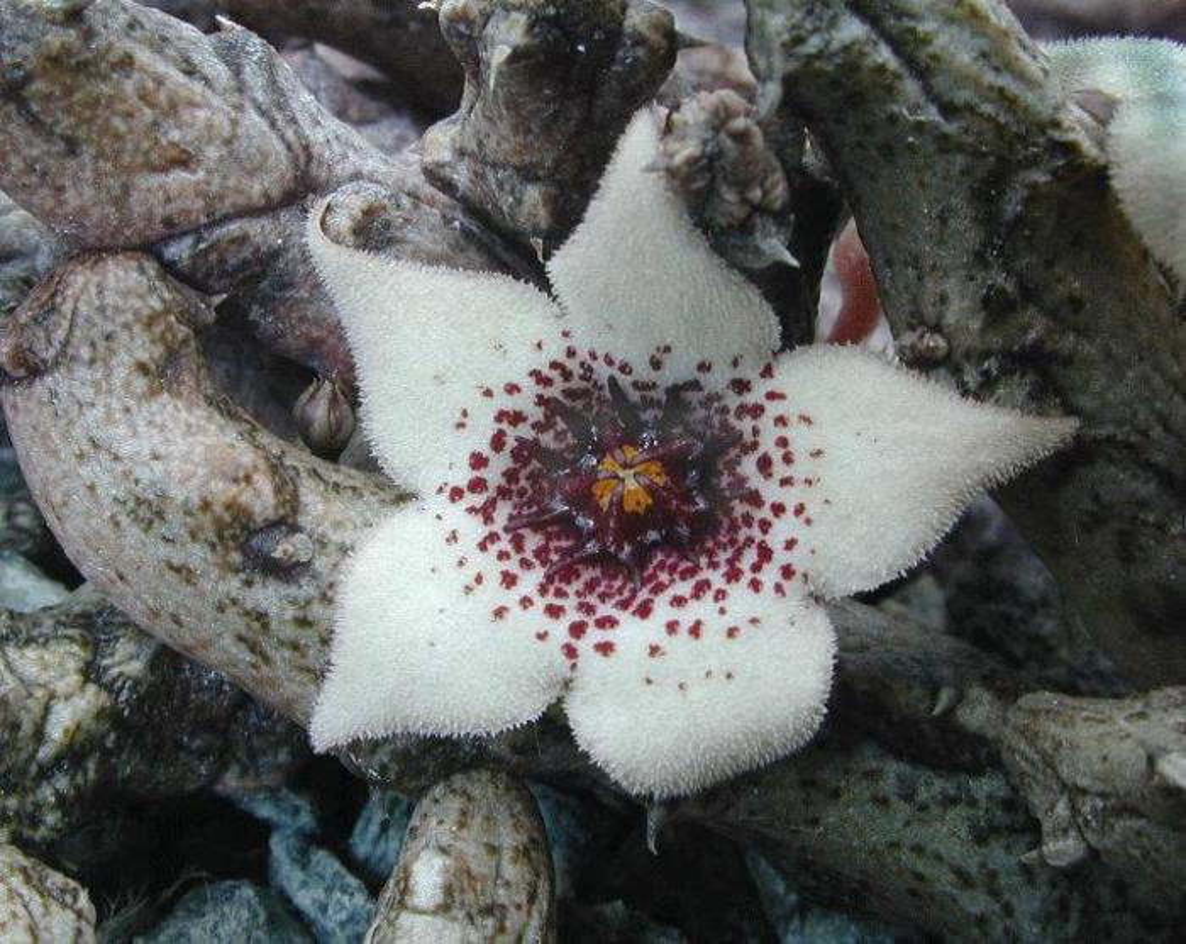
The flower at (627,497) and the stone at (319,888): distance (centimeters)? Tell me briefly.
approx 2.6 cm
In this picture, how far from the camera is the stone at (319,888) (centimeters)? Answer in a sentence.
I'd estimate 8.5 cm.
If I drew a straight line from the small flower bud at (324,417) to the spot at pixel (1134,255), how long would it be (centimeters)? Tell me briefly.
approx 3.5 cm
